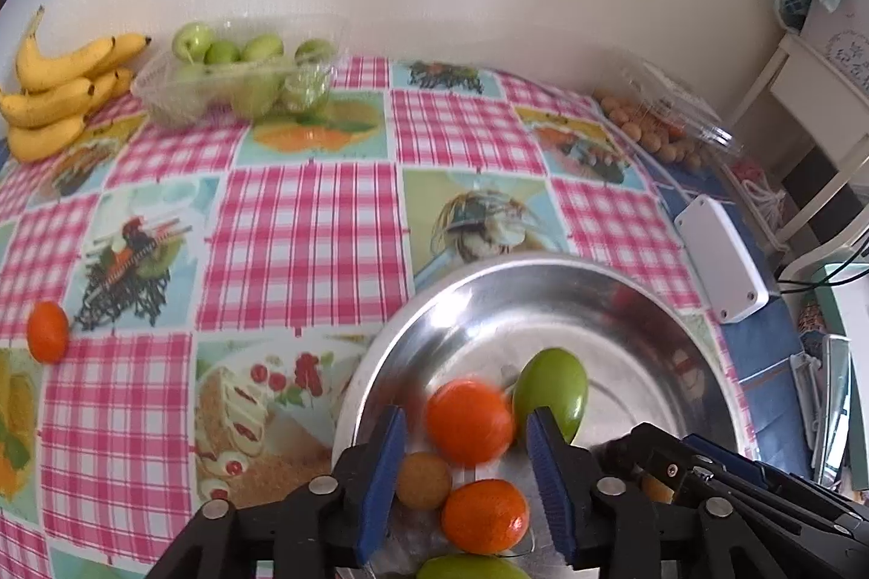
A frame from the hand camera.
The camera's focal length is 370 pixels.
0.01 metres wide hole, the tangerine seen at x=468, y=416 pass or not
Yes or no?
No.
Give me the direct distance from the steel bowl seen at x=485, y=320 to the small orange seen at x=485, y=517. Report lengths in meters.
~0.104 metres
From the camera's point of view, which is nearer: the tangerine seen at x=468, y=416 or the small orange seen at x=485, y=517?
That's the small orange.
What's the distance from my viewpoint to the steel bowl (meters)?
Somewhere near 0.201 metres.
